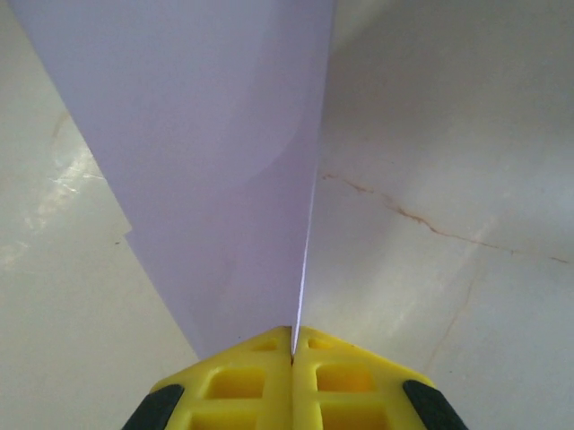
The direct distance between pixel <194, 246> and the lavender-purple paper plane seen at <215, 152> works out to 0.029m.
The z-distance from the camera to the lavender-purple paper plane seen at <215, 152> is 0.105m.
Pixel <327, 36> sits 0.106m from the camera.
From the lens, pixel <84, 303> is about 0.106m away.
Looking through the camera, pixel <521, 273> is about 0.104m away.
